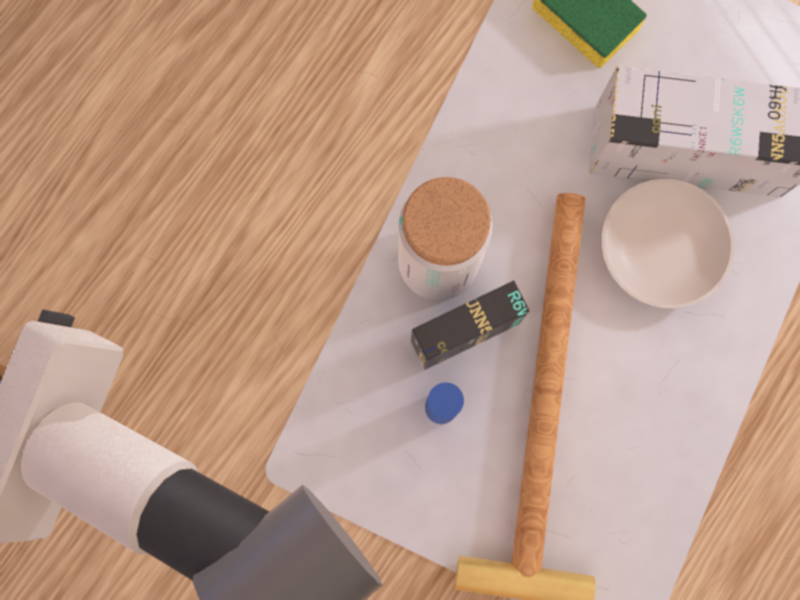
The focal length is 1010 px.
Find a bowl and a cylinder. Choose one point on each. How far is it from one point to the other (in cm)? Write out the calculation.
Bowl: pixel (668, 243), depth ≈ 87.5 cm
Cylinder: pixel (444, 403), depth ≈ 77.5 cm
Gap across the image ≈ 23.7 cm
Depth gap = 87.5 − 77.5 = 10.0 cm
Total distance = √(gap across the image² + depth gap²) = √(23.7² + 10.0²) = 25.7 cm
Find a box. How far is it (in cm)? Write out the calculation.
Location: (469, 325)
Edge pixels: (416, 350), (523, 298)
Size in the image = √((523 − 416)² + (350 − 298)²) = 119 px
Actual size ≈ 9.4 cm
Depth = focal length × actual size ÷ size in the image = 1010 × 9.4 ÷ 119 = 79.8 cm
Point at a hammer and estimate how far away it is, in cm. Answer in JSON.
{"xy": [540, 438], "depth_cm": 82.5}
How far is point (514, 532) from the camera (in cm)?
83.6
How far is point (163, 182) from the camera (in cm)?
89.0
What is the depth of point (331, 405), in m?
0.854
